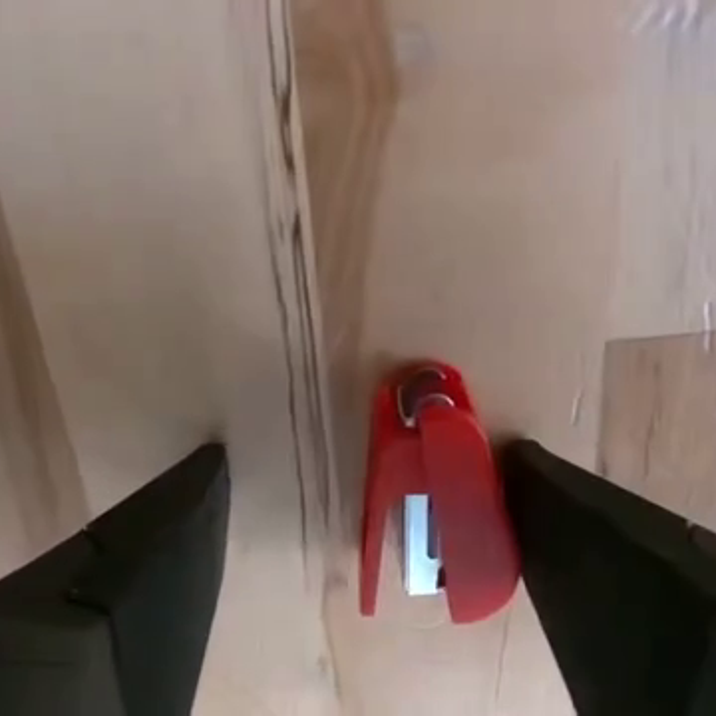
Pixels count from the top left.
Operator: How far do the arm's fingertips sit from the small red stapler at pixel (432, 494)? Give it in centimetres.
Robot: 2.8
